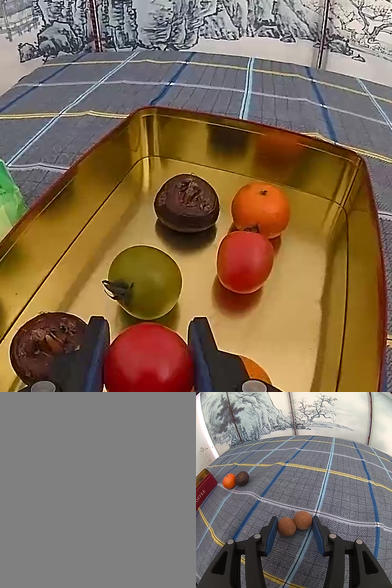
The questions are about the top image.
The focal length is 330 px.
Do you know how wide the green tomato at (146, 281) is?
Answer: About 3.8 cm, judging by the image.
For my lab report, what is the width of the dark brown fruit at (187, 202)?
Answer: Maybe 4.2 cm.
Who is nearer to the camera, the green tomato at (146, 281) or the dark brown fruit at (187, 202)?
Answer: Going with the green tomato.
Depth reading at the gold tin at (358, 222)?
Answer: The camera is 18.3 cm from the gold tin at (358, 222).
